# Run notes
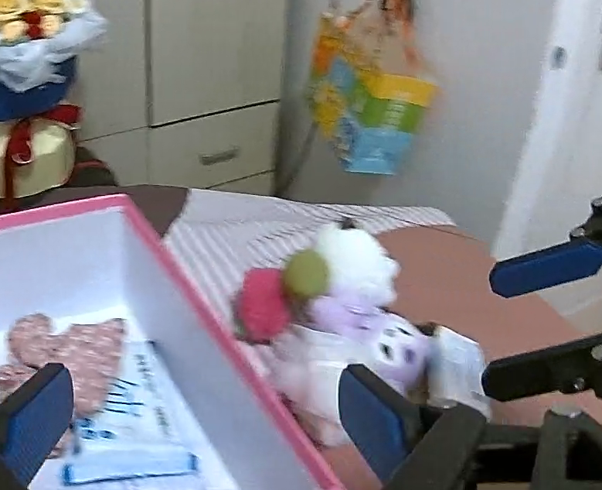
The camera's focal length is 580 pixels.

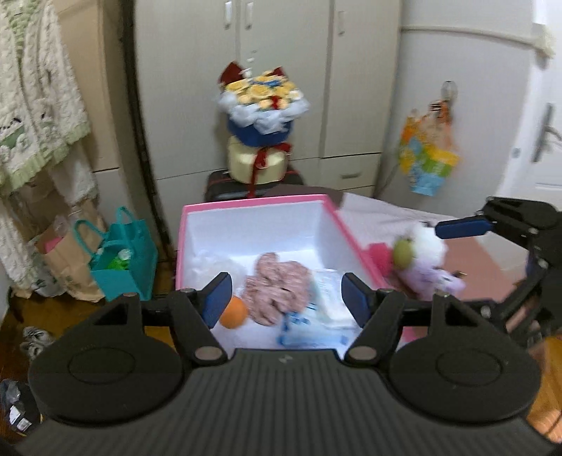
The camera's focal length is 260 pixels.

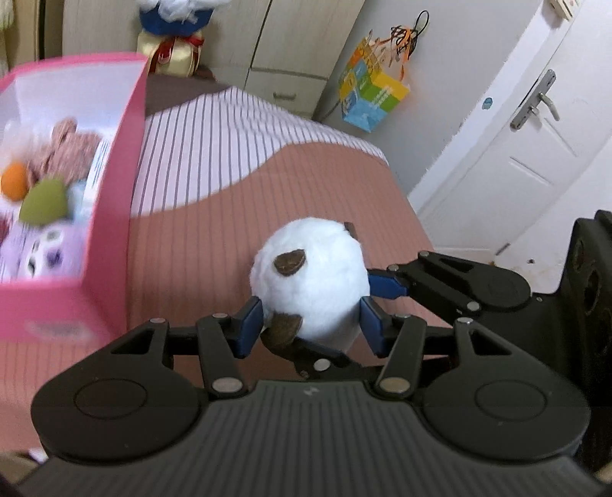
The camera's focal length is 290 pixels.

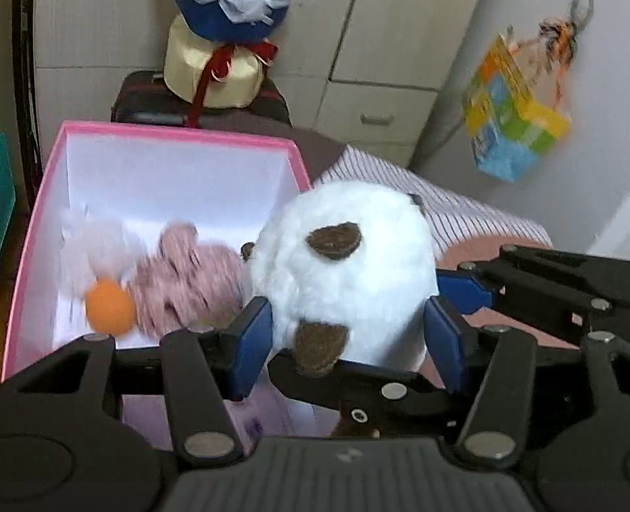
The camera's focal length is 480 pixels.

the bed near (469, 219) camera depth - 60.1 cm.
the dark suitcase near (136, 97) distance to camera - 84.5 cm.
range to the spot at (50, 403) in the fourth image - 6.9 cm.
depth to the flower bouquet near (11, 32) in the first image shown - 64.0 cm.
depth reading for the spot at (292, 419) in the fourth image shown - 31.3 cm.
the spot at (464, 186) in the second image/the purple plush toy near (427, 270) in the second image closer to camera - The purple plush toy near (427, 270) in the second image.
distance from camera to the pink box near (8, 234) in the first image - 38.0 cm.
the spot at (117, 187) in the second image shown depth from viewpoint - 100.1 cm.
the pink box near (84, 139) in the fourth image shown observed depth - 35.6 cm.
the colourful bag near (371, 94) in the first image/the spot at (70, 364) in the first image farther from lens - The colourful bag near (371, 94) in the first image.
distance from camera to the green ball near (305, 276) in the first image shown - 44.6 cm.
